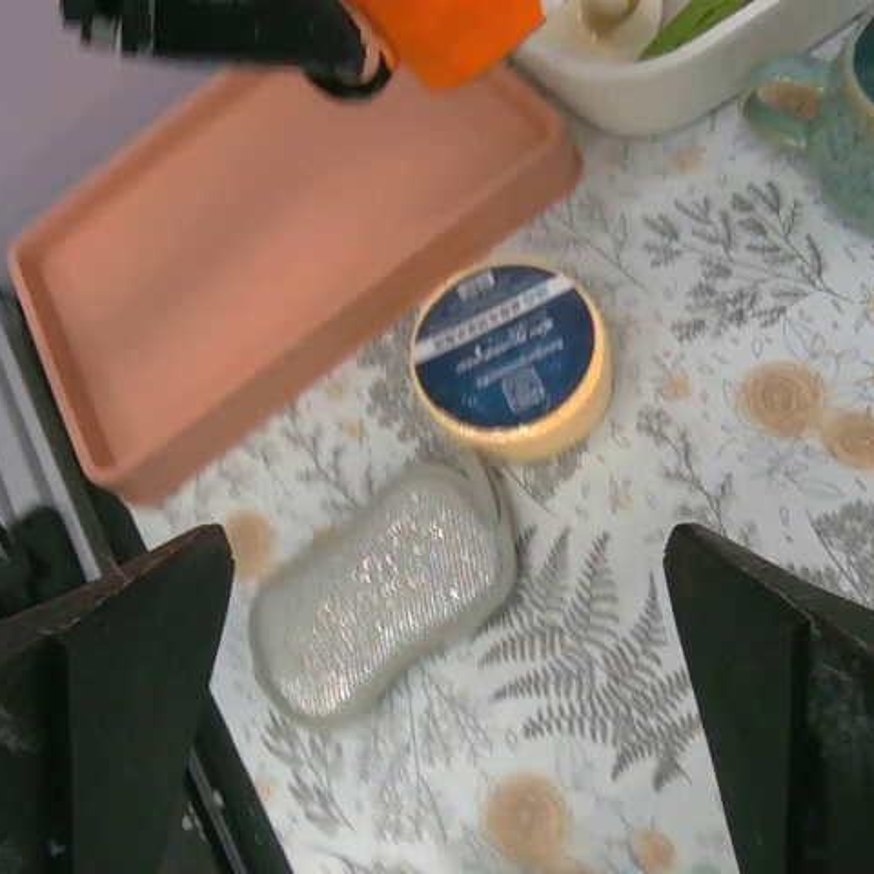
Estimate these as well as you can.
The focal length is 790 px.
(1) Suppose a camera move to centre the pink tray at (286, 213) is too small. Which side of centre will the pink tray at (286, 213) still be on, right or left?
Solution: Left
(2) Which way should the pink tray at (286, 213) slide to reach the nearer side edge of the photo, right or left?
Solution: Left
